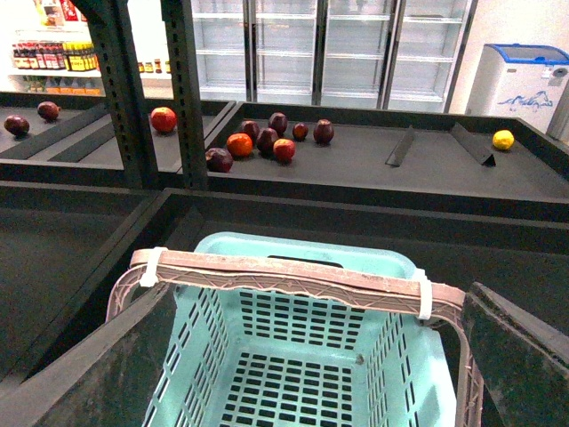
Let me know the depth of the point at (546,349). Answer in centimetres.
7.0
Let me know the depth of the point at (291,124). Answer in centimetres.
155.7
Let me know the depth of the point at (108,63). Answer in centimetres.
72.9
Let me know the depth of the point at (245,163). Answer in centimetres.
120.8
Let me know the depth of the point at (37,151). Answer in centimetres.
128.6
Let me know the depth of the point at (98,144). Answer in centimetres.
135.2
